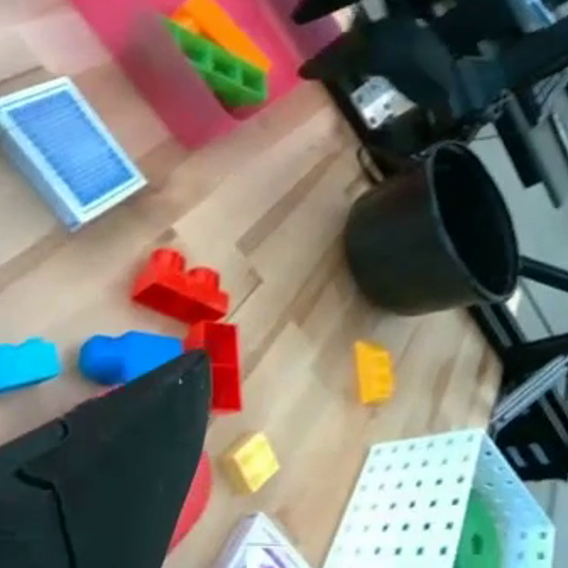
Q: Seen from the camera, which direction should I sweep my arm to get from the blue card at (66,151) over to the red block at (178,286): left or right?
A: right
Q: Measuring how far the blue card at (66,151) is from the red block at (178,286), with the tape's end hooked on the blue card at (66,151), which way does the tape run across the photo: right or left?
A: right
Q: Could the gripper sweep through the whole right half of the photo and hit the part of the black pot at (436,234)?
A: yes
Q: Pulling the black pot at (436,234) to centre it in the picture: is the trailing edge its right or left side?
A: right
